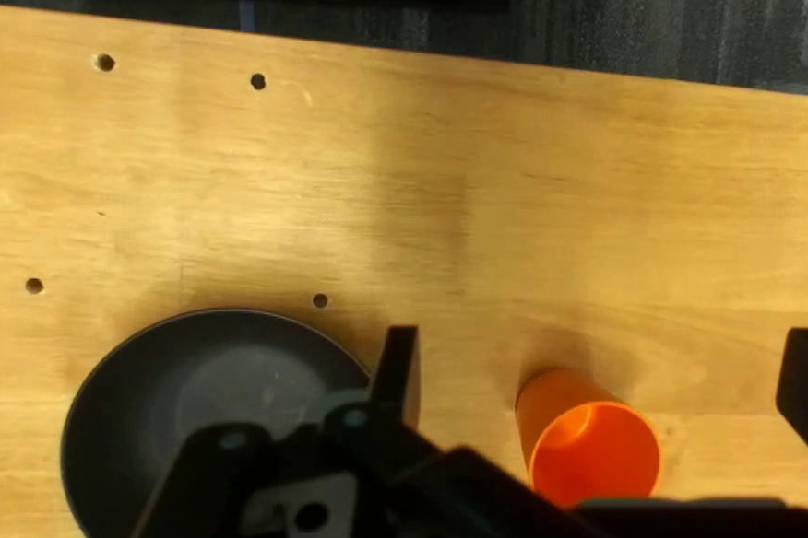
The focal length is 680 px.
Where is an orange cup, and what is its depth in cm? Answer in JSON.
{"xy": [588, 438], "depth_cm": 45.4}
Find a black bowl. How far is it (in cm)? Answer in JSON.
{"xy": [222, 366], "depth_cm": 41.3}
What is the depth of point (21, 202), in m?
0.381
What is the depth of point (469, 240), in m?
0.423
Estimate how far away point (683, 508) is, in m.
0.095
